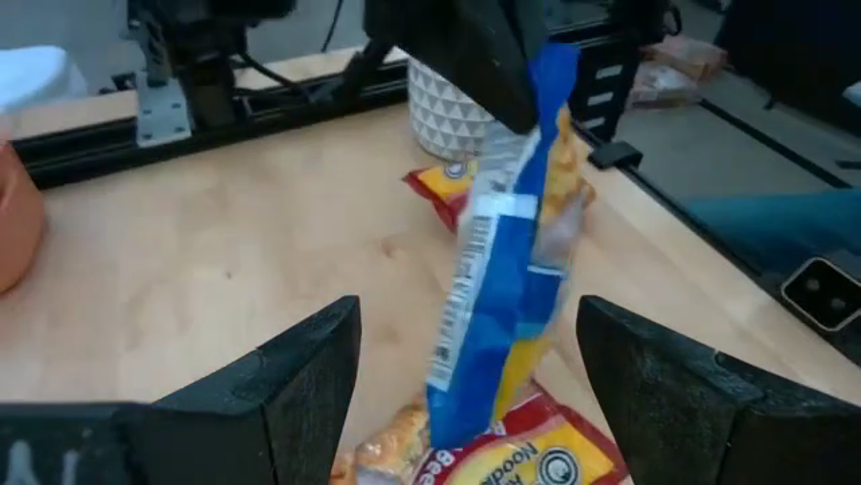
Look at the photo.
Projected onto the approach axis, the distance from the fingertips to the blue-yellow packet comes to 2.7 centimetres.
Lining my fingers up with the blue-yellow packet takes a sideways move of 1.2 centimetres right.
